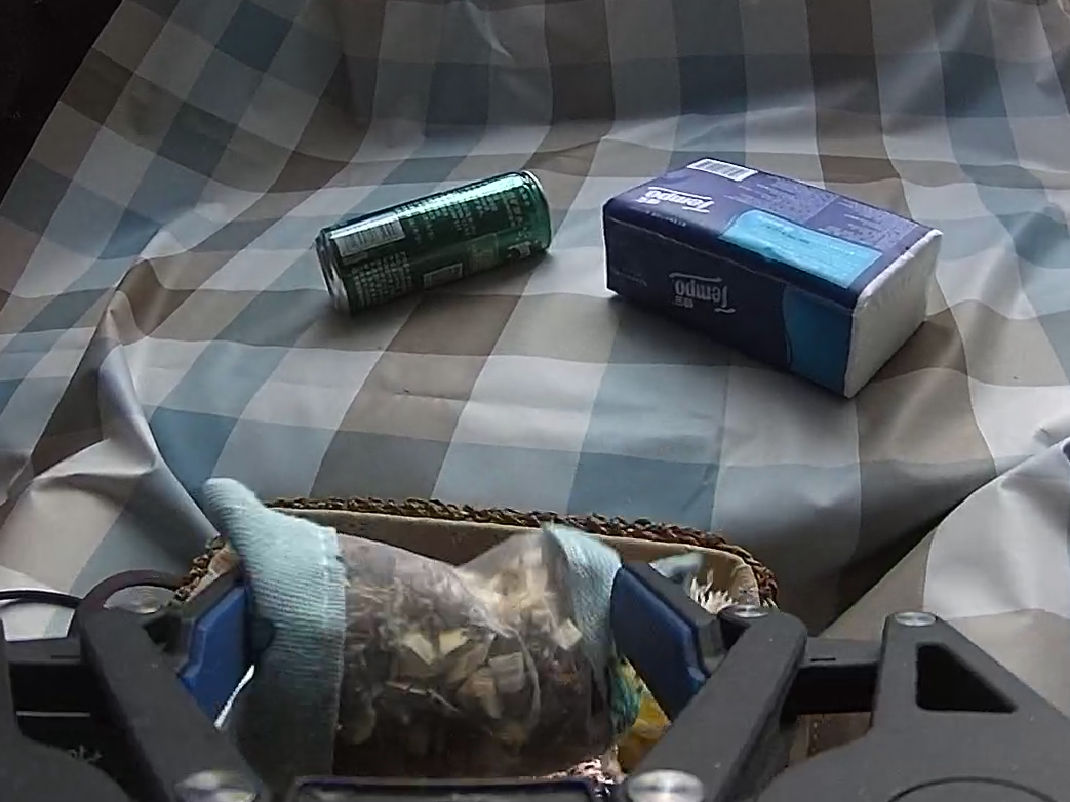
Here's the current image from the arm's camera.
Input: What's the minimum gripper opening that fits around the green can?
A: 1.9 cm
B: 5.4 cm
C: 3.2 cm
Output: B: 5.4 cm
